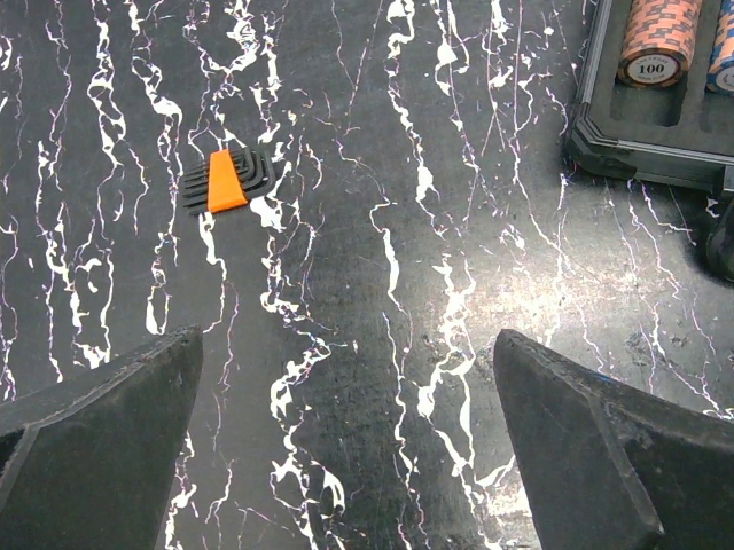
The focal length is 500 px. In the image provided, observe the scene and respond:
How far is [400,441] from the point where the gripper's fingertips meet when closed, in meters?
0.219

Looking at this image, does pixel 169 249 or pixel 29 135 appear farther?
pixel 29 135

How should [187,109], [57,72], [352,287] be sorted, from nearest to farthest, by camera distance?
1. [352,287]
2. [187,109]
3. [57,72]

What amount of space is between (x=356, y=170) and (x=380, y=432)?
7.84 inches

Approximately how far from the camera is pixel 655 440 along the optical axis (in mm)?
72

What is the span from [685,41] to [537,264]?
160 mm

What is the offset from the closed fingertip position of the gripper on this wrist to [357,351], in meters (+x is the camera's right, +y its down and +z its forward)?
(-0.001, 0.036, 0.213)

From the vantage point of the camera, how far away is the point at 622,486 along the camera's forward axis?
8.0 cm

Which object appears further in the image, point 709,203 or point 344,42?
point 344,42

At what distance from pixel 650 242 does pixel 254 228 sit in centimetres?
29.1

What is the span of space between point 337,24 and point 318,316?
0.823ft

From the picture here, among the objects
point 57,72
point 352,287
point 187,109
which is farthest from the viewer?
point 57,72

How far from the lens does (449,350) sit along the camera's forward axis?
0.351 m

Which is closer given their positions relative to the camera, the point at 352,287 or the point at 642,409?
the point at 642,409

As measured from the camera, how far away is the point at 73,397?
88mm

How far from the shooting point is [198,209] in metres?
0.404

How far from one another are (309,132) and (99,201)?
0.195 meters

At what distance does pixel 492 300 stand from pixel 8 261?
1.362 feet

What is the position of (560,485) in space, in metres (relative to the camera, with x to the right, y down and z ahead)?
(0.040, 0.044, 0.104)

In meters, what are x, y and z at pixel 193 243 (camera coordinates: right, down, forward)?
(-0.142, -0.026, 0.402)

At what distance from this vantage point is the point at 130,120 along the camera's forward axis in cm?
43.8

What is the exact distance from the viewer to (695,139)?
302mm

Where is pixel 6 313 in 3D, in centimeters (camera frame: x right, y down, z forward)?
(-31.4, 3.3, 41.8)

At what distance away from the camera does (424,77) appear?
39.9cm

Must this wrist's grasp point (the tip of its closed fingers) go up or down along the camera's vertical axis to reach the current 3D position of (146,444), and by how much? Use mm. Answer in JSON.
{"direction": "down", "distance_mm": 19}

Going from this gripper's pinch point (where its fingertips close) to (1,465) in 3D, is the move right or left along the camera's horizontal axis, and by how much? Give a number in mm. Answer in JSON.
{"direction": "left", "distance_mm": 42}

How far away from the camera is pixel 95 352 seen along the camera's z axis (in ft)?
1.300
